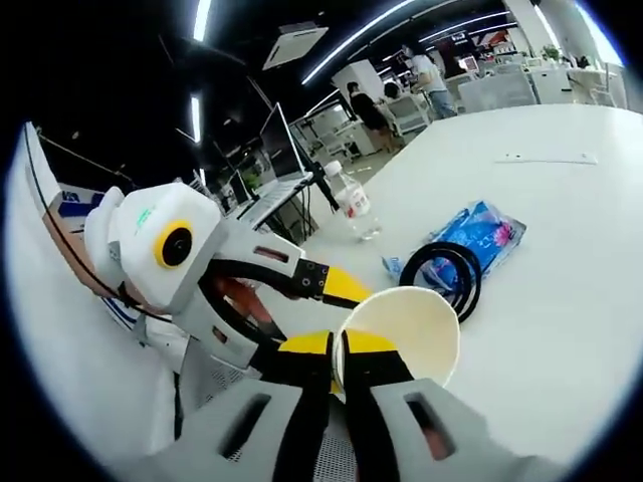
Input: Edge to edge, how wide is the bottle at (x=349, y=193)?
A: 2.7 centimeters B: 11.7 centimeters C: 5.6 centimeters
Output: C
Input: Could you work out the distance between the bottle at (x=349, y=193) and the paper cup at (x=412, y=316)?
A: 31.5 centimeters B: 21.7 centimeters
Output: A
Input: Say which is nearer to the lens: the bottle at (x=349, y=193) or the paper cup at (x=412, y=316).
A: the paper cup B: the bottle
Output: A
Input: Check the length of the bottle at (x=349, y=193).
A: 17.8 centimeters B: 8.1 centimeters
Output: A
